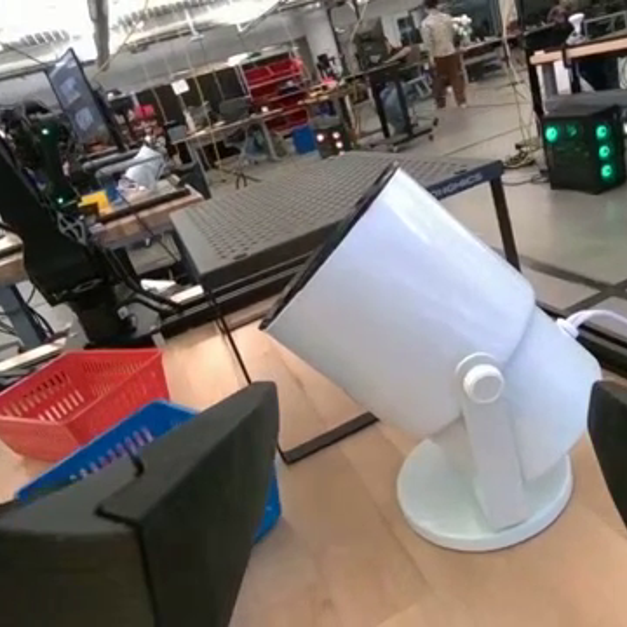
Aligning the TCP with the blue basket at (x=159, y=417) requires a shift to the left.
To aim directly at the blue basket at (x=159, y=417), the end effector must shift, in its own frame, down.
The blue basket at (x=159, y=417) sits 0.425 meters from the camera.
